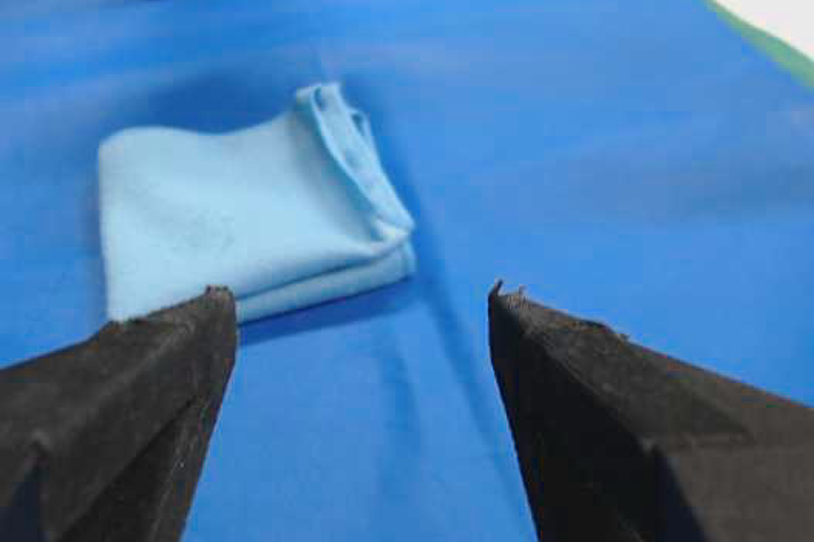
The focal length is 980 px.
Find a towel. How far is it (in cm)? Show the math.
Pixel: (280, 210)
Endpoints: (102, 244), (386, 179)
Size in pixels = √((386 − 102)² + (244 − 179)²) = 291 px
Physical size ≈ 14.5 cm
Depth = focal length × physical size / size in pixels = 980 × 14.5 / 291 = 48.8 cm
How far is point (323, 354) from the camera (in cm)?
44.1
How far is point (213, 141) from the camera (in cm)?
55.1
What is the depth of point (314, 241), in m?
0.460
